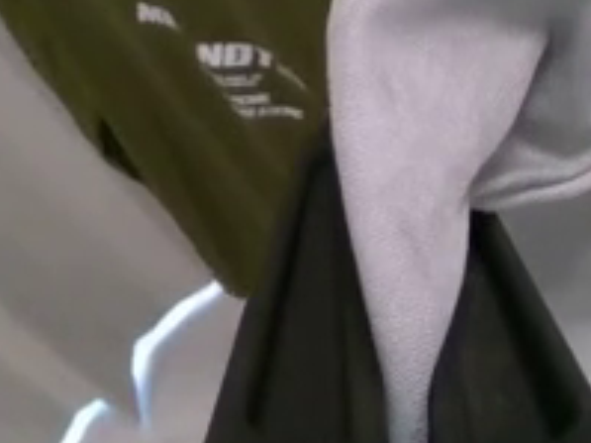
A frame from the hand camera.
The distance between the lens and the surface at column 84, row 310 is 1.4 m.
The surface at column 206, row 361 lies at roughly 1.5 m from the camera.
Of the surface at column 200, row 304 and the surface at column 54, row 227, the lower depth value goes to the surface at column 54, row 227.
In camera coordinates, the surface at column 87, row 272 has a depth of 1.4 m.
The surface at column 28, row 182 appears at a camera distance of 1.3 m.
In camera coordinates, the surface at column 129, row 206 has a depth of 1.4 m.
